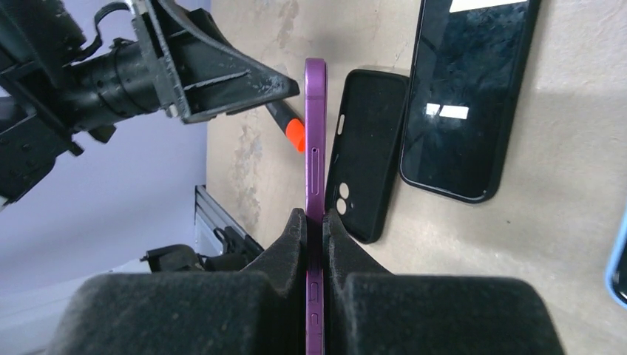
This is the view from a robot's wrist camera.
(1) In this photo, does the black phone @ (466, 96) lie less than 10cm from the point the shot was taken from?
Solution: No.
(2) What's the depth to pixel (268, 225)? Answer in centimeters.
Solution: 46.9cm.
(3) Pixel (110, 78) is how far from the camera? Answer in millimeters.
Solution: 257mm.
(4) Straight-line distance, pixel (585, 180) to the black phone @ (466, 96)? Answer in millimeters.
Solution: 82mm.
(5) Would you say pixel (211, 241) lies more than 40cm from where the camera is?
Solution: Yes.
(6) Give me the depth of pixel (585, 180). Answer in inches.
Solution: 6.7in.
